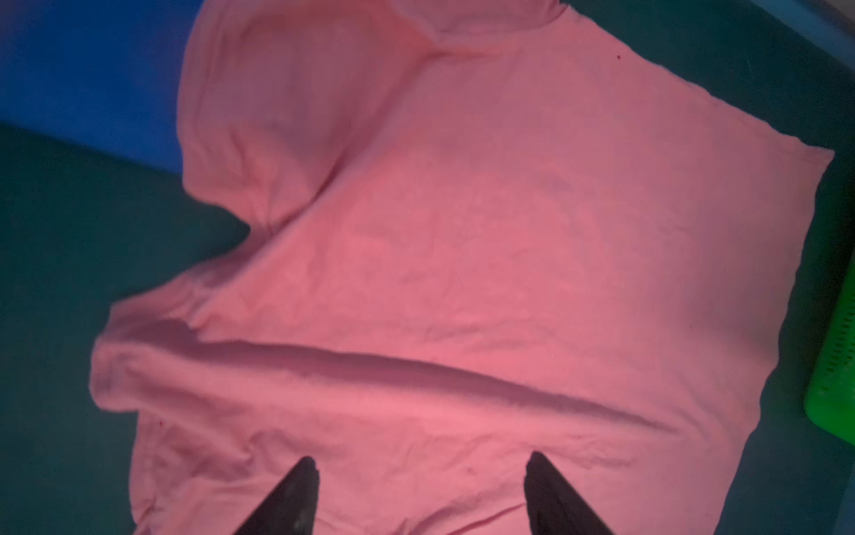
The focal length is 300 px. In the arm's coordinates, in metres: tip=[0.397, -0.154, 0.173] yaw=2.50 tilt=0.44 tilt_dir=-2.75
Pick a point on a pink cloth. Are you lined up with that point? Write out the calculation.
Pink cloth: at (506, 277)
Going straight down, the gripper lands at: (375, 330)
Offset right in the picture: about 0.118 m
Offset up in the picture: about 0.039 m
Picture right, in the arm's axes = (cos(yaw), sin(yaw)) = (cos(2.50), sin(2.50)) = (-0.801, 0.598)
Picture up, in the arm's axes = (-sin(yaw), cos(yaw)) = (-0.598, -0.801)
Move = offset right * picture right + offset up * picture up = 0.118 * (-0.801, 0.598) + 0.039 * (-0.598, -0.801) = (-0.118, 0.039) m
New position = tip + move = (0.397, -0.154) + (-0.118, 0.039) = (0.279, -0.115) m
Distance to move = sqrt((-0.118)^2 + 0.039^2) = 0.124 m
Lined up (within 0.02 m)? 0.124 >= 0.02, so no
